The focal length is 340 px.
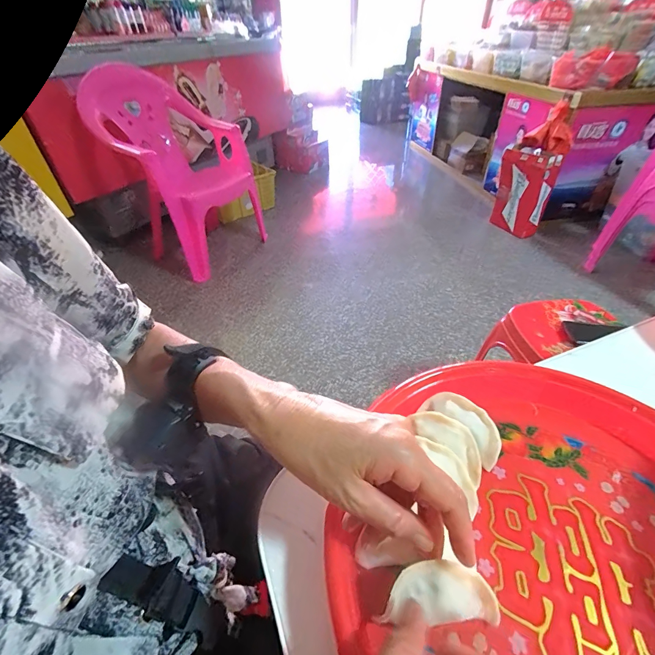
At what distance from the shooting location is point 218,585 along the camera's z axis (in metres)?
0.290

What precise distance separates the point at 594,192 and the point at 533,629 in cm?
225.8

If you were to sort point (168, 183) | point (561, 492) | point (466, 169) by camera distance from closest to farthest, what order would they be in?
point (561, 492)
point (168, 183)
point (466, 169)

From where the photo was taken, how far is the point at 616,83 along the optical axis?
4.693ft

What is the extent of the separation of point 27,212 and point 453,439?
0.337 metres

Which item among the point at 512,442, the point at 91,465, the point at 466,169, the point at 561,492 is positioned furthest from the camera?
the point at 466,169

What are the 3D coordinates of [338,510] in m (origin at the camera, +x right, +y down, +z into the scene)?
(0.007, 0.124, 0.233)

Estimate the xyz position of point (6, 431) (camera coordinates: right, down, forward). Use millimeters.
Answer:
(-146, 47, 156)

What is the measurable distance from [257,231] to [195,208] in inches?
14.19

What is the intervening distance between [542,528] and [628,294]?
5.440 ft

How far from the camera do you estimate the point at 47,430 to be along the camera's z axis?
168 millimetres

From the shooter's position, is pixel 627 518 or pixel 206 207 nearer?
pixel 627 518

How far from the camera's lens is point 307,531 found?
262 millimetres

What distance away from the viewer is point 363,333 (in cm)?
138.2

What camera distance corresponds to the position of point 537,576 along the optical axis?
0.234 metres

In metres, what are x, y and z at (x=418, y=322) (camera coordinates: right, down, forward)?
(0.374, -0.021, 1.416)

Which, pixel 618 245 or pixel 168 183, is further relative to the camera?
pixel 618 245

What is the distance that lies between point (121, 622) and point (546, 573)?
0.965 ft

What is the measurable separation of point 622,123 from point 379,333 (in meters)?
1.467

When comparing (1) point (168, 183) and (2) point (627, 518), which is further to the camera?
(1) point (168, 183)

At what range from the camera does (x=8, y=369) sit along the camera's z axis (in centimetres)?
16.2

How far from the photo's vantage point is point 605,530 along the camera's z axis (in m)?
0.254

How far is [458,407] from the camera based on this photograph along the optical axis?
1.036 ft
